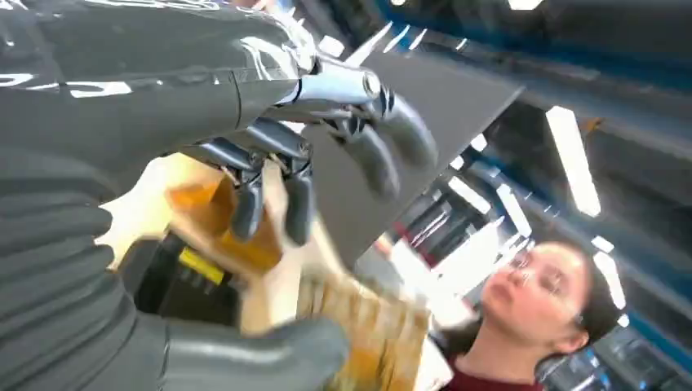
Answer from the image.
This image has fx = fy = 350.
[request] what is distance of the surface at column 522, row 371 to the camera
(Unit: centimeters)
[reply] ~57.0 cm
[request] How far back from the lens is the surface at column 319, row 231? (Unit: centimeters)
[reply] ~44.6 cm
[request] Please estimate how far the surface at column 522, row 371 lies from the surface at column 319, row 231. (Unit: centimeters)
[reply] ~42.3 cm
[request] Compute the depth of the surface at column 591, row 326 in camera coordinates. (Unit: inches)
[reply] ~21.4 in
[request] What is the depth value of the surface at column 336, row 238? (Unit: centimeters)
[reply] ~42.6 cm
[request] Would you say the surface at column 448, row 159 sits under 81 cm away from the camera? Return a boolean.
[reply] true
